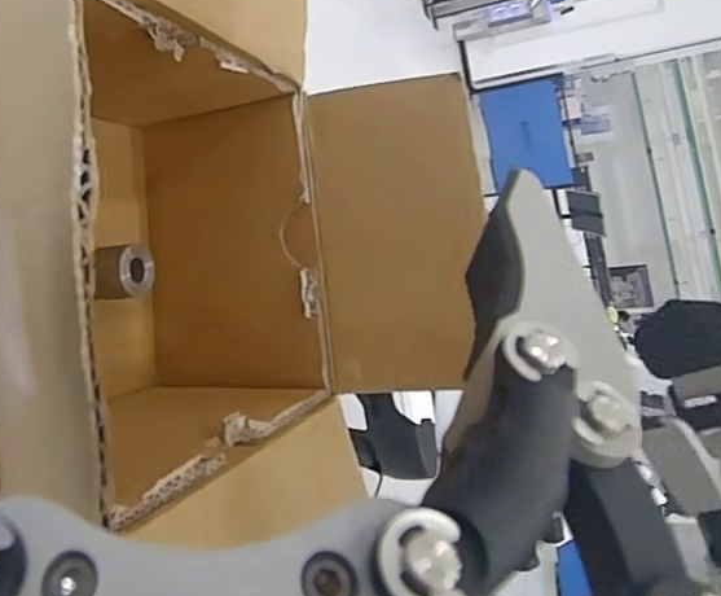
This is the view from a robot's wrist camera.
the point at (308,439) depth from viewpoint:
16.5 inches.
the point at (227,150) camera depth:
18.9 inches.
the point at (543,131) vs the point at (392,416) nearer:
The point at (392,416).
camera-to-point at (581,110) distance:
304.9 inches.
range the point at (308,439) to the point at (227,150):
8.7 inches.
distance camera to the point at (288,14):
16.5 inches.
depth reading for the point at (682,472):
14.5 inches.
